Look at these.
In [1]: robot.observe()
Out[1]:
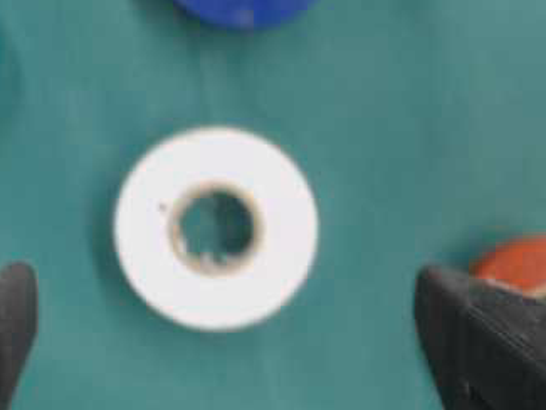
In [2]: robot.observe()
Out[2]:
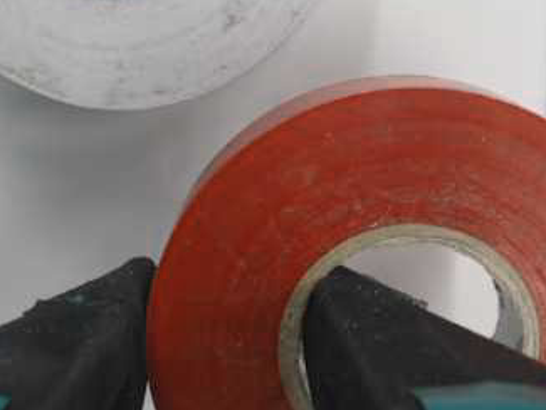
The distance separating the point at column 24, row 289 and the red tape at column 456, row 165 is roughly 6.3 centimeters.
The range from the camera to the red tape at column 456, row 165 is 12.4 centimeters.
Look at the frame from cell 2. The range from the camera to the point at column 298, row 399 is 13.1 centimeters.
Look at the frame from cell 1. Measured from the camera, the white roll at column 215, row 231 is 42.9 centimeters away.
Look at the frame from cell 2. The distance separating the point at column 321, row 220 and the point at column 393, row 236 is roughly 0.9 centimeters.
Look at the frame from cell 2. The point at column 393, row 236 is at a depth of 12.6 centimeters.
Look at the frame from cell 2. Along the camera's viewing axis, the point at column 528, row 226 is 12.5 centimeters out.
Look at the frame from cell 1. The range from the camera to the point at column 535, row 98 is 43.5 centimeters.
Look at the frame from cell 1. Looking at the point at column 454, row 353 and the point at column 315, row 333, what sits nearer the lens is the point at column 454, row 353.
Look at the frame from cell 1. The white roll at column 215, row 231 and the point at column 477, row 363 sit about 29.5 centimeters from each other.
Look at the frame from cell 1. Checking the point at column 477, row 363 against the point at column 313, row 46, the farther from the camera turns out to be the point at column 313, row 46.
